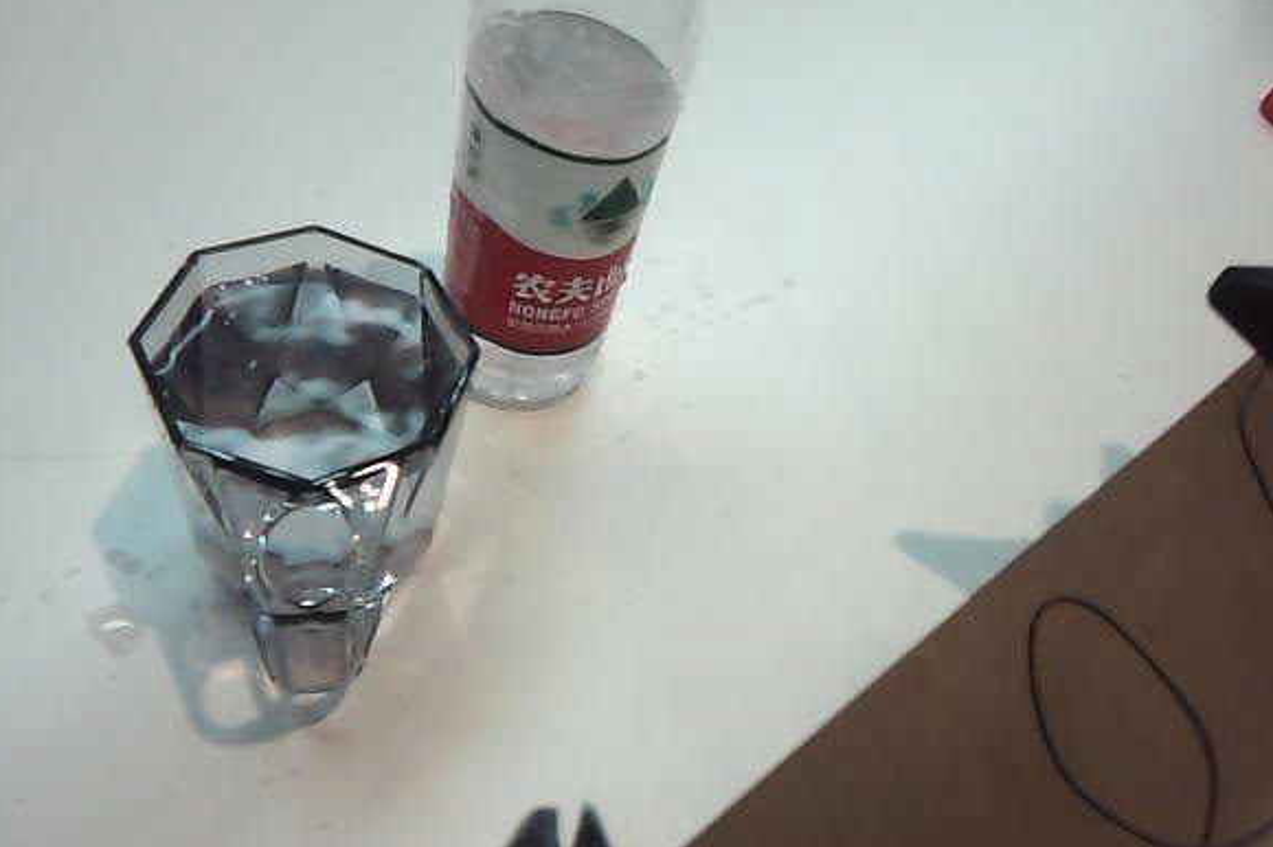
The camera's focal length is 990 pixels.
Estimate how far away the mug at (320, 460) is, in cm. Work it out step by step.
Real span ≈ 7.1 cm
Edge pixels: (191, 508), (457, 411)
Apparent span = √((457 − 191)² + (508 − 411)²) = 283 px
Depth = focal length × real span ÷ apparent span = 990 × 7.1 ÷ 283 = 24.8 cm
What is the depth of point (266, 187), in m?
0.41
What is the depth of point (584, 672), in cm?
33.6
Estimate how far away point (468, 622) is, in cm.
33.4
